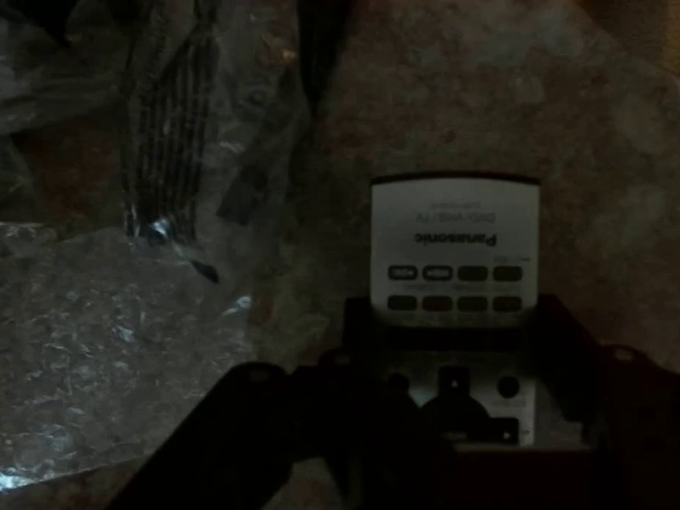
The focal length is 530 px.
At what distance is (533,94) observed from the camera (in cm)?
17.6

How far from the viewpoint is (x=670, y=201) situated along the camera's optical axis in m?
0.172

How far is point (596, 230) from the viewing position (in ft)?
0.571

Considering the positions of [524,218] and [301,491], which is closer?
[524,218]

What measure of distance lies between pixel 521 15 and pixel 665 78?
2.02 inches

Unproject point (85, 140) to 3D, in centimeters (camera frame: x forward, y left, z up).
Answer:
(17.5, 8.2, 3.7)

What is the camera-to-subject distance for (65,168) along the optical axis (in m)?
0.175

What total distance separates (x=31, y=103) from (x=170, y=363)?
88 millimetres

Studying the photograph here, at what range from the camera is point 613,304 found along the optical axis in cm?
17.3

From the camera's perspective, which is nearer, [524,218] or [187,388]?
[524,218]

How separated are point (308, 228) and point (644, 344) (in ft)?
0.384

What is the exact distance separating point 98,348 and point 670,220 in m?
0.194

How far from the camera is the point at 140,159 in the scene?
14.6 cm

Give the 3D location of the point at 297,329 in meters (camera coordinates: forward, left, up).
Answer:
(0.181, 0.014, -0.025)

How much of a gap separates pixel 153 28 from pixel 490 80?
0.346 feet

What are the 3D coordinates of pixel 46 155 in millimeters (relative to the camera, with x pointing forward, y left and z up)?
(173, 93, 32)

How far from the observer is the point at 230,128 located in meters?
0.139

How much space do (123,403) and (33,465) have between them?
37 mm

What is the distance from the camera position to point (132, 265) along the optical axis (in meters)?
0.175

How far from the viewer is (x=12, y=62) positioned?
0.458ft
